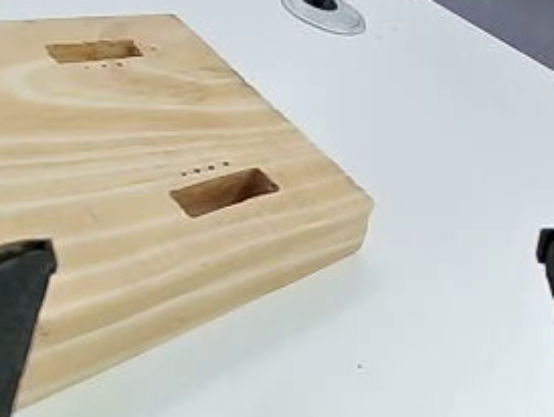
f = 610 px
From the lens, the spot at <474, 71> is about 39.7 cm away.
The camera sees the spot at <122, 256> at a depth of 17.4 cm.
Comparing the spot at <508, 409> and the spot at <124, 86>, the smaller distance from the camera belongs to the spot at <508, 409>.
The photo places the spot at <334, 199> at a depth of 21.9 cm.
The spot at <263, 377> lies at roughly 18.6 cm from the camera.
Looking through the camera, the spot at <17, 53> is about 23.2 cm away.
